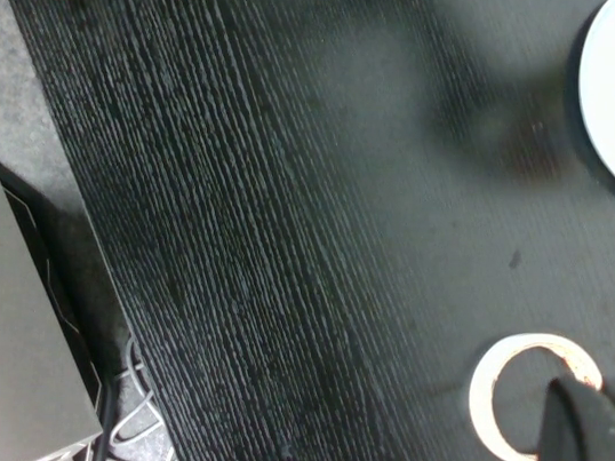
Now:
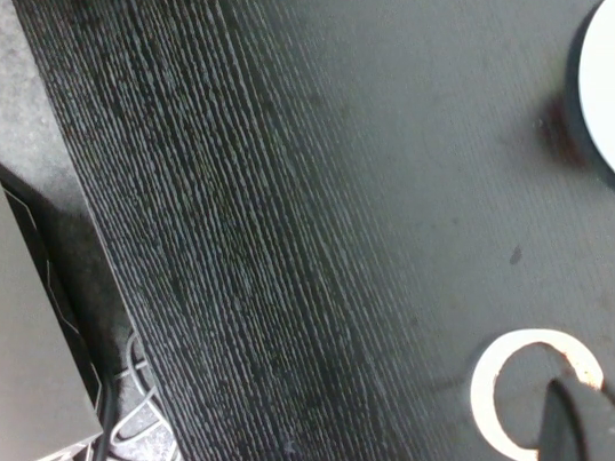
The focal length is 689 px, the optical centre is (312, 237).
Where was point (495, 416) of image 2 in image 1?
[494, 422]
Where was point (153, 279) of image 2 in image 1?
[150, 282]
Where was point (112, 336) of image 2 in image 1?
[112, 337]
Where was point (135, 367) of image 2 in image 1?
[135, 368]
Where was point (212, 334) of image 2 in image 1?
[209, 337]
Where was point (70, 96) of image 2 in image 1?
[67, 97]
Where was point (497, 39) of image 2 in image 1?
[498, 42]
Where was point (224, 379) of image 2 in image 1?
[221, 382]
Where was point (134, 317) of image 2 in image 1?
[130, 319]
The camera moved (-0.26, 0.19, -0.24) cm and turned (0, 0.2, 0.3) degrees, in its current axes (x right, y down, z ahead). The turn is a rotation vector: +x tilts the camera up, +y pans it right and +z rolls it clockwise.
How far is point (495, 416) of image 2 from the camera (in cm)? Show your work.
Match in image 1: (494, 422)
Lens distortion: small
Corrected for the turn = (494, 422) rotated by (0, -0.2, -0.3) degrees = (492, 421)
Disparity in y = 421 - 416 = 5 px, too small to triangulate
Depth ≈ 47.9 cm
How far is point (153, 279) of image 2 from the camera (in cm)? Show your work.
Match in image 1: (150, 282)
Lens distortion: small
Corrected for the turn = (150, 282) rotated by (0, -0.2, -0.3) degrees = (148, 283)
Disparity in x = 148 - 153 = -5 px, too small to triangulate
Depth ≈ 43.6 cm
